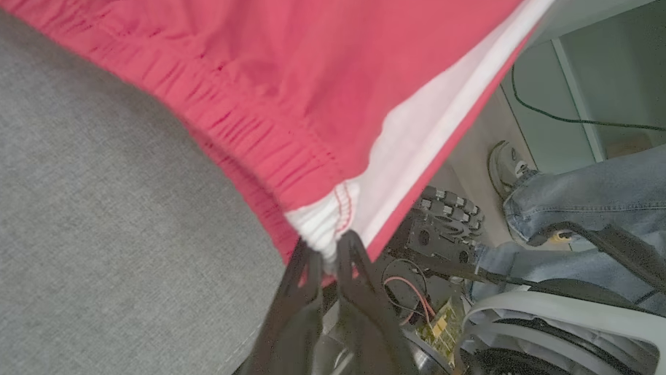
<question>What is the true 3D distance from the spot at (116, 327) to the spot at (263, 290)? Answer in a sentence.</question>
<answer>The distance is about 7.9 cm.</answer>
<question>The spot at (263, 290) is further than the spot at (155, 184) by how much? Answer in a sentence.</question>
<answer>That's about 4.3 cm.</answer>
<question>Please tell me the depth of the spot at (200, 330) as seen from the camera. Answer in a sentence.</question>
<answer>Its depth is about 18.8 cm.</answer>
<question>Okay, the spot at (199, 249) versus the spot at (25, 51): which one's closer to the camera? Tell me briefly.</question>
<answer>Looks like the spot at (25, 51).</answer>
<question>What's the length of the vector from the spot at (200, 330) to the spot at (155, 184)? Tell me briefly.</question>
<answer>Best guess: 8.2 cm.</answer>
